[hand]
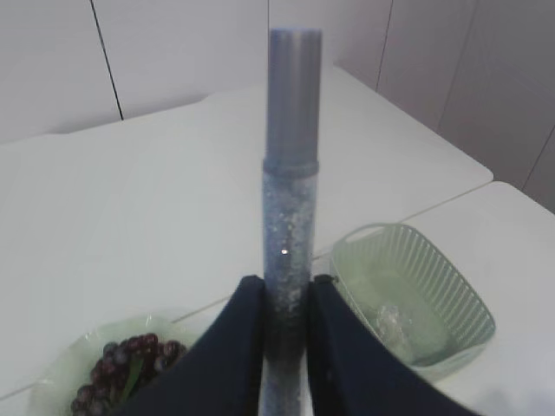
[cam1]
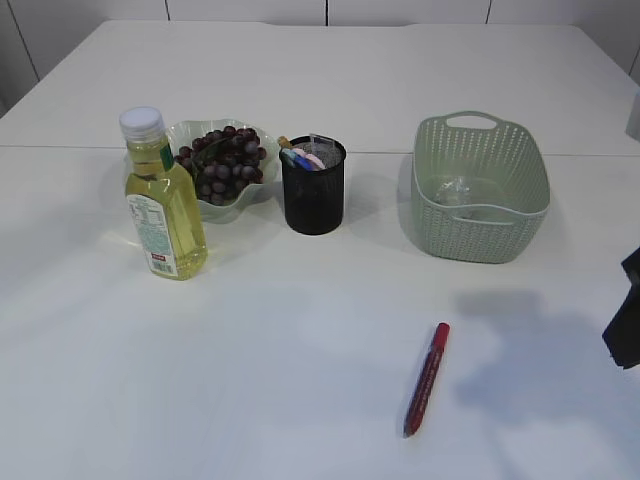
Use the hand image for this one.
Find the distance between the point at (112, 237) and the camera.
73.8 centimetres
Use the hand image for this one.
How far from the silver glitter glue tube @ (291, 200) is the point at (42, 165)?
92.7 centimetres
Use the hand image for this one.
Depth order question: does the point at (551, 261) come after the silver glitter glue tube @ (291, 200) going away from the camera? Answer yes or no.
Yes
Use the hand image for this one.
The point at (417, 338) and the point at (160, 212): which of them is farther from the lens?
The point at (160, 212)
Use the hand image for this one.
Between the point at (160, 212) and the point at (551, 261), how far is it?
67.9 centimetres
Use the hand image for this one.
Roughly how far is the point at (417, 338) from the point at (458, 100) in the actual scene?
118.4 centimetres
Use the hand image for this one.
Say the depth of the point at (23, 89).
89.8 centimetres
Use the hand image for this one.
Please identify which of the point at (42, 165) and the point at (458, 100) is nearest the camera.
The point at (42, 165)
